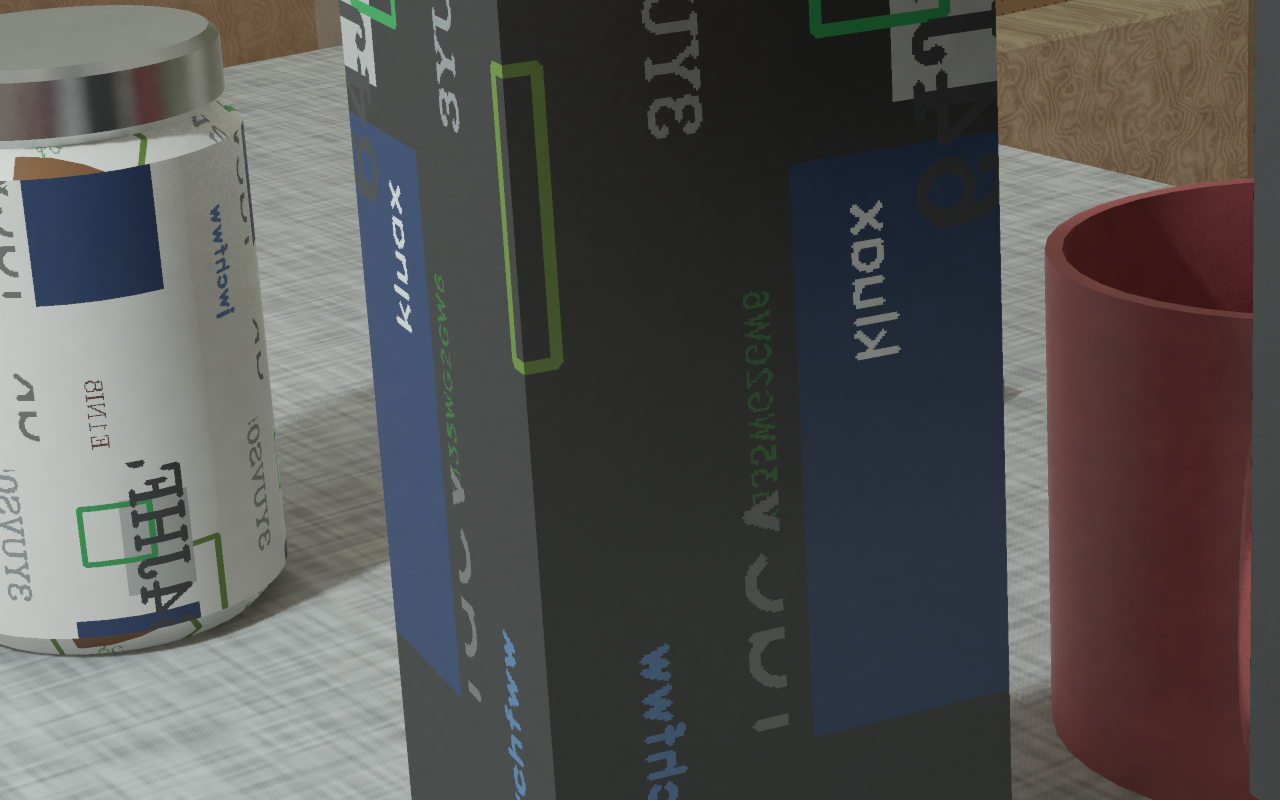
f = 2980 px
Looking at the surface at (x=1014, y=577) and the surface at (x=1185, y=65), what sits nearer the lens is the surface at (x=1014, y=577).
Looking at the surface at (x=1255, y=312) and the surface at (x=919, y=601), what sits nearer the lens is the surface at (x=1255, y=312).
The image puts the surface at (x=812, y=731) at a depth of 16.8 inches.
